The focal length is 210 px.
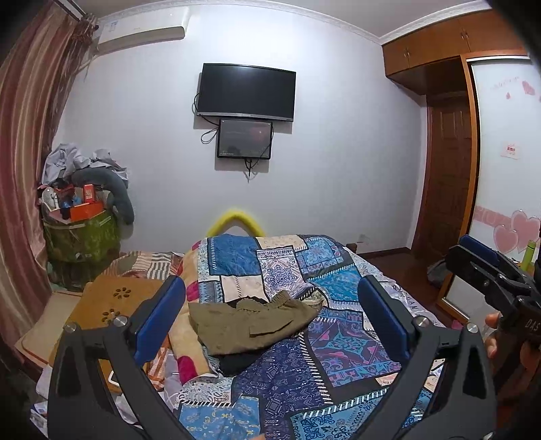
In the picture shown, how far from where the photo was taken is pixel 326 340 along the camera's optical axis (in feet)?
1.42

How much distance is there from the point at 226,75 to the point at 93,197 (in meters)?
1.27

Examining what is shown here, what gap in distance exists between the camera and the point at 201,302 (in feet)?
1.99

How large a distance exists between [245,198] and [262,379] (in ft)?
4.53

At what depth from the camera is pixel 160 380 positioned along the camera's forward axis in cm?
35.0

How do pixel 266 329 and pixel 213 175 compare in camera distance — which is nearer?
pixel 266 329

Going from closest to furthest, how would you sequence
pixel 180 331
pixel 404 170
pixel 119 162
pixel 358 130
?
pixel 180 331
pixel 119 162
pixel 358 130
pixel 404 170

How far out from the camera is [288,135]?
1.55m

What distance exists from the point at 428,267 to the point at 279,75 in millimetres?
2221

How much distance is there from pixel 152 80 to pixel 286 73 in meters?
1.06

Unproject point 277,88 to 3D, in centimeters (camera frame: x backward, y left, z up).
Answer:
(-135.6, -4.5, 98.1)

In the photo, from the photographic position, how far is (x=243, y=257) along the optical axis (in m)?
0.84

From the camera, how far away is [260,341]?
17.60 inches

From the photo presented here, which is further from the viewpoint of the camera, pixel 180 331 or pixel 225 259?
pixel 225 259

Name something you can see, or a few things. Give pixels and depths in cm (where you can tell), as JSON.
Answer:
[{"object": "bed", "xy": [338, 355], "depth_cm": 35.4}, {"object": "dark garment", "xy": [237, 362], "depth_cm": 40.4}, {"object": "basket", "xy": [81, 237]}, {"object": "smaller screen", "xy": [245, 139], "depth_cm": 141.4}, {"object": "television", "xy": [247, 92], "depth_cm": 131.5}, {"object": "wardrobe", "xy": [500, 135]}]

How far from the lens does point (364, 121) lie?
166.8 centimetres

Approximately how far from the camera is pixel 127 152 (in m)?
1.27

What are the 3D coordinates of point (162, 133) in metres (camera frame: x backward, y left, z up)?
(-1.313, 0.818, 0.632)
